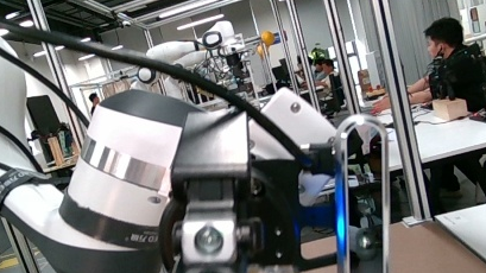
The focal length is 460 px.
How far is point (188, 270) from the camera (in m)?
0.142
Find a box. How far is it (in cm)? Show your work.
Location: (447, 110)
Endpoints: (434, 110), (466, 109)
Span in pixels = √((466 - 434)² + (110 - 109)²) = 32 px
True span ≈ 17.9 cm
Depth = focal length × true span / span in pixels = 460 × 17.9 / 32 = 257.3 cm
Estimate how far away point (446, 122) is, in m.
2.537
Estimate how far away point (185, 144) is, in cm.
17.9
